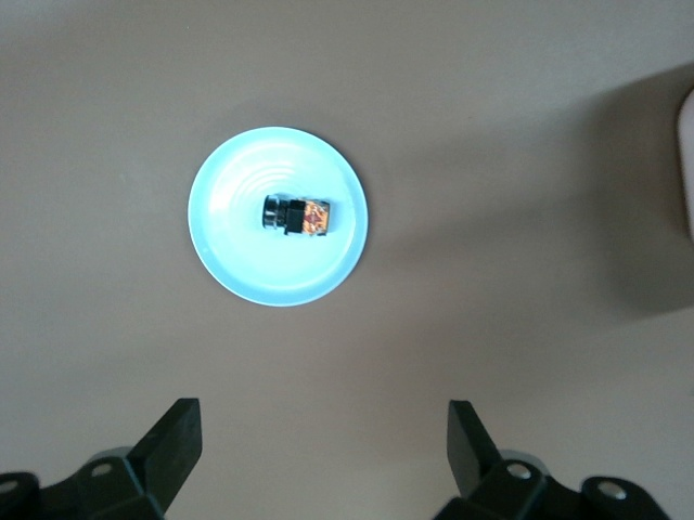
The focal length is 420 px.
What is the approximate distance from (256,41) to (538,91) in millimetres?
287

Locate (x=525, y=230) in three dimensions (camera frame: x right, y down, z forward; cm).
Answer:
(19.0, -3.7, 45.5)

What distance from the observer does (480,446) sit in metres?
0.118

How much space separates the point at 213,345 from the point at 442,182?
1.035 feet

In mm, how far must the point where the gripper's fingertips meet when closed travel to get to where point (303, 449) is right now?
391

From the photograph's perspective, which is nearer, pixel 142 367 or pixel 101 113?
pixel 101 113

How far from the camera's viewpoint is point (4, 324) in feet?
1.568

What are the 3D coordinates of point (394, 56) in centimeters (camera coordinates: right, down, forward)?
(4.3, -20.7, 41.6)

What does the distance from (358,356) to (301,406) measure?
9.3 centimetres

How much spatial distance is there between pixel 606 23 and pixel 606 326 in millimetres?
319

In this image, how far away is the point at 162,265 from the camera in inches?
18.24

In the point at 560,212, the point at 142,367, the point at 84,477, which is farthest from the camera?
the point at 142,367

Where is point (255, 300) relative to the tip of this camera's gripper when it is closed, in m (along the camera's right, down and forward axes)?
(-0.092, -0.023, 0.289)

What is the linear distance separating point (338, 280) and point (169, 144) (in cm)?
22.6

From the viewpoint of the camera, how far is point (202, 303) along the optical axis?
47.3 centimetres

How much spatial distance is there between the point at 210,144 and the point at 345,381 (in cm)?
30.3

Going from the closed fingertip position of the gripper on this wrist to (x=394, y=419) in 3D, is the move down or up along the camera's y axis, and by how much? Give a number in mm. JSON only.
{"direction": "down", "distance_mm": 125}

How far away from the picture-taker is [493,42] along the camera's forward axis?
16.25 inches

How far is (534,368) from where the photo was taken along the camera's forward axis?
0.491m

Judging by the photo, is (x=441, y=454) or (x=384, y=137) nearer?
(x=384, y=137)

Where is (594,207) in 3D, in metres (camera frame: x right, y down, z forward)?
(0.263, -0.062, 0.449)

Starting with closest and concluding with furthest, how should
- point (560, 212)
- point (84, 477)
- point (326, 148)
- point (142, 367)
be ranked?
point (84, 477) → point (326, 148) → point (560, 212) → point (142, 367)

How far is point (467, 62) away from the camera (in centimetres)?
41.7

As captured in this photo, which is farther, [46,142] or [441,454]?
[441,454]

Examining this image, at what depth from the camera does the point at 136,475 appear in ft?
0.357

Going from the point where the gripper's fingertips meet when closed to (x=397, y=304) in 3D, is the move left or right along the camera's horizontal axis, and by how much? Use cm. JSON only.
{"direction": "right", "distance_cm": 6.3}

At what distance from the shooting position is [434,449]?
1.691ft
